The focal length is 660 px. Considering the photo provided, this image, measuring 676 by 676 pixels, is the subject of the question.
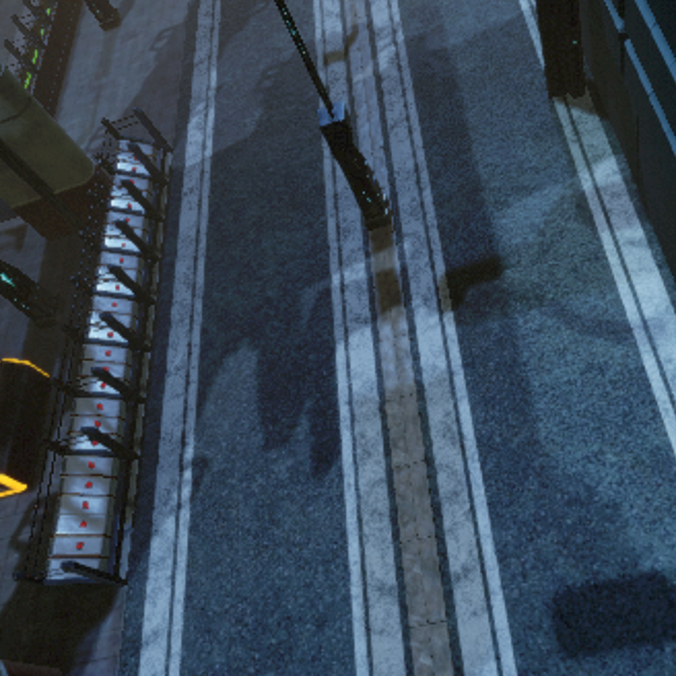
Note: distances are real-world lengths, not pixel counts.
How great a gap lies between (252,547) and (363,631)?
7.92ft

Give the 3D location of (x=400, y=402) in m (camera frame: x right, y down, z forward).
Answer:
(1.09, 1.12, 10.99)

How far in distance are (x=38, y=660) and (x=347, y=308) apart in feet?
25.7

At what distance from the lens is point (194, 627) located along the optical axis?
33.6ft

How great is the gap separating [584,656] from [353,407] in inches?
213

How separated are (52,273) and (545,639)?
13667 mm

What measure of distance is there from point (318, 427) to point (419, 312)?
275cm

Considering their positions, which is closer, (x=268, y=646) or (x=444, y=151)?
(x=268, y=646)

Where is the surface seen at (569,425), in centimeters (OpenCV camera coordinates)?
(355, 135, 959)

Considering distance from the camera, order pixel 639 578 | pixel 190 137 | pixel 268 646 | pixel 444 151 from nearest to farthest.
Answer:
pixel 639 578
pixel 268 646
pixel 444 151
pixel 190 137

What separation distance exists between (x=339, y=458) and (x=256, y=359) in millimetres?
2882

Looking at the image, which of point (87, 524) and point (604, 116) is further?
point (604, 116)

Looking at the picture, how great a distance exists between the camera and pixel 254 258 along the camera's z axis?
565 inches

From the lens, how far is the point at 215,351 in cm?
1331

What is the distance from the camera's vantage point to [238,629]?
993 cm

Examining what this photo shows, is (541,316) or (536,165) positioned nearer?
(541,316)

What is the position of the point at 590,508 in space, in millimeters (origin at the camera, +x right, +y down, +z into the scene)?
(3602, 2430, 8788)

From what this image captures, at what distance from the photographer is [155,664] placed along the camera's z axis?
10154mm

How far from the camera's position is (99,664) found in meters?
10.5

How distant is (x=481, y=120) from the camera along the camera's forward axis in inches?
553

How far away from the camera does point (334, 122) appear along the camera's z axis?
11.6 m

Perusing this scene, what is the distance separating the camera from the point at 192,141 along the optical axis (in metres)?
17.5

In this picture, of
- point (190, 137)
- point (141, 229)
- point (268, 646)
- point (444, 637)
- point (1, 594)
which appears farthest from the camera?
point (190, 137)
